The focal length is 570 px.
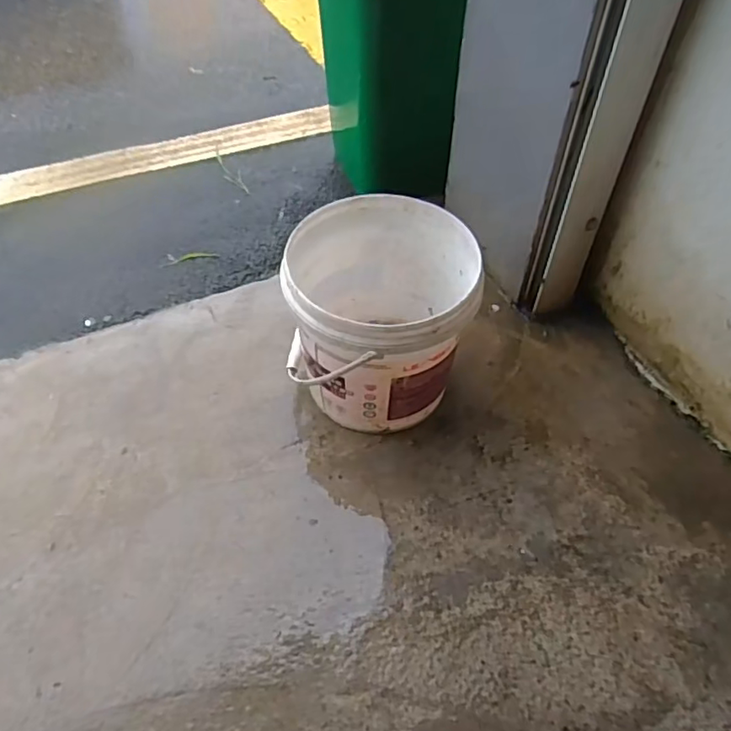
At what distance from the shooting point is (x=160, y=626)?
725 mm

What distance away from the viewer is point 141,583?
75.6 centimetres

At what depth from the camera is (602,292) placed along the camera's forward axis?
3.371 feet

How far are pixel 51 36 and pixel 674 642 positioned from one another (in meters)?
2.832

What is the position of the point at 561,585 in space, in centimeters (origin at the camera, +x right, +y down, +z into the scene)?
(25.4, 28.5, 77.0)

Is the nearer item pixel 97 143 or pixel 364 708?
pixel 364 708

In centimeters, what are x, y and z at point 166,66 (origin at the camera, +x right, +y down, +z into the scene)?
(-72.3, -108.7, 200.2)

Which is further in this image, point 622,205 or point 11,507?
point 622,205

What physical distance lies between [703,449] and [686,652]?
303mm

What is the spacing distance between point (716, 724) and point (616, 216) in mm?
694

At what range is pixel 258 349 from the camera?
100.0 centimetres

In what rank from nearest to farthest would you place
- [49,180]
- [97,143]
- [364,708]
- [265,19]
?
[364,708], [49,180], [97,143], [265,19]

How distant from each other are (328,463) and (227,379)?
9.17 inches

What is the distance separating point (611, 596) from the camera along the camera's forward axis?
765mm

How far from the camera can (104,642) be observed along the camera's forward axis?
0.714 metres

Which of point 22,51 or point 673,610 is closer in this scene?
point 673,610

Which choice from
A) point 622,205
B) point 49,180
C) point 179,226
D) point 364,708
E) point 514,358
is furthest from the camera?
point 49,180

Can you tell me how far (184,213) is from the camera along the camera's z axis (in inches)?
51.69

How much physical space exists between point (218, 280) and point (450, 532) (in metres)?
0.664

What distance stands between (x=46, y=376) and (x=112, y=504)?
30.0 cm

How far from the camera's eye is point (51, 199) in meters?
1.392

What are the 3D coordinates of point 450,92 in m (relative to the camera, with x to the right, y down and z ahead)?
(0.160, -0.513, 1.055)

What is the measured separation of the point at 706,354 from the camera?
2.880ft
